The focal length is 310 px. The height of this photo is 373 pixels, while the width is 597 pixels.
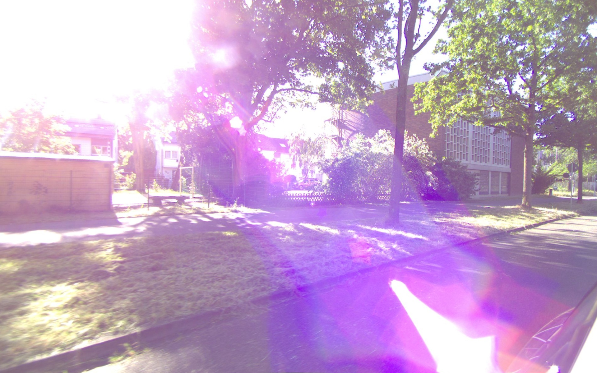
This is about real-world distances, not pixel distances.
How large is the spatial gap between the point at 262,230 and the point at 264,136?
5174 centimetres

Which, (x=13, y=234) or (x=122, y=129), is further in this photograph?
(x=122, y=129)

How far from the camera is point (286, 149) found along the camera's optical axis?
59041mm

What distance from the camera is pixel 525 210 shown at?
1510 centimetres

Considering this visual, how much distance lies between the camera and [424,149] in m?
22.2

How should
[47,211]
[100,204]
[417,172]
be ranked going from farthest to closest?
[417,172]
[100,204]
[47,211]

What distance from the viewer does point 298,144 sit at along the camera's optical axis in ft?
176

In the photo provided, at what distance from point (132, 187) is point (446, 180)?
28.6 m

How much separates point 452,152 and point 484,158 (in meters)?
5.94

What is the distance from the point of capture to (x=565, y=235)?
9300mm

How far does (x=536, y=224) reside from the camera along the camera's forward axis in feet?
39.1

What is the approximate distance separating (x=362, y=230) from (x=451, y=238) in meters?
2.21

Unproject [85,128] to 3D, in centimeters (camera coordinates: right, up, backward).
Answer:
(-2826, 712, -4166)

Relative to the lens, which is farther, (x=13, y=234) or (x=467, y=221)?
(x=467, y=221)

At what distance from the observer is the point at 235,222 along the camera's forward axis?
9.66m

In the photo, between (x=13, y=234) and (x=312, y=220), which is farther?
(x=312, y=220)

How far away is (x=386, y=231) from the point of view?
8.31 metres

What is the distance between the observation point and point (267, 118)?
1837cm

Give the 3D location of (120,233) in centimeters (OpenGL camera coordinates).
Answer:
(-416, -117, -738)

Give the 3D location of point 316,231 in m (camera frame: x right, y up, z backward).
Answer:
(0.57, -1.23, -8.20)

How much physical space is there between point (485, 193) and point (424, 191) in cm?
1090

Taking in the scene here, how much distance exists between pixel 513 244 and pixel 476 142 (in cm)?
2488

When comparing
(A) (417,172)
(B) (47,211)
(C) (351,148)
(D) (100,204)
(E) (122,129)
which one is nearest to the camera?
(B) (47,211)
